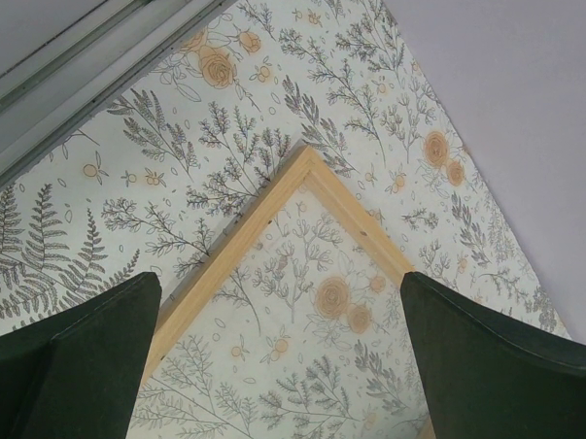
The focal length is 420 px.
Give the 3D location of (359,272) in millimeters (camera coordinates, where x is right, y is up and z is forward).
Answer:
(63, -51, 403)

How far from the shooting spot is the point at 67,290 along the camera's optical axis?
27.3 centimetres

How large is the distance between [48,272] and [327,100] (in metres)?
0.263

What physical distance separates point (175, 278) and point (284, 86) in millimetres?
182

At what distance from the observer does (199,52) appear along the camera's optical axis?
0.318 m

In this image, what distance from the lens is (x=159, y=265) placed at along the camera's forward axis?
0.305 m

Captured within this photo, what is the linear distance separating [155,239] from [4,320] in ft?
0.344

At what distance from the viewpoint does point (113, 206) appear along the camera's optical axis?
11.32 inches

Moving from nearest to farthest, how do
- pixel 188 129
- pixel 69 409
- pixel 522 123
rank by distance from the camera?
pixel 69 409, pixel 188 129, pixel 522 123

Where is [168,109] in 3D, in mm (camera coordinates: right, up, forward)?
(-91, 81, 306)

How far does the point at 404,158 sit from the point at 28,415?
0.406 metres

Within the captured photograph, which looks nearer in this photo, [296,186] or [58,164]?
[58,164]

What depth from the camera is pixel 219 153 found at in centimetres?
32.7

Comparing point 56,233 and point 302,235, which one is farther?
point 302,235

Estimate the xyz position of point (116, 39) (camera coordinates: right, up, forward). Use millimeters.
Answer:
(-135, 138, 317)

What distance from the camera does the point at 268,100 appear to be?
0.349 meters

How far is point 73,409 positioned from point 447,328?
9.1cm

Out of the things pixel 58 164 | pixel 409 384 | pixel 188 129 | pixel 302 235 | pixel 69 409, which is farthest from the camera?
pixel 409 384

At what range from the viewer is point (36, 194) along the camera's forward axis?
264 millimetres

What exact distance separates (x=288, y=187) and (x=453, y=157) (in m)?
0.222

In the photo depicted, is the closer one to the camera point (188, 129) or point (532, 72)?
point (188, 129)

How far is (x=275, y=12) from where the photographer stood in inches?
13.80

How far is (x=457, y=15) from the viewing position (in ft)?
1.227
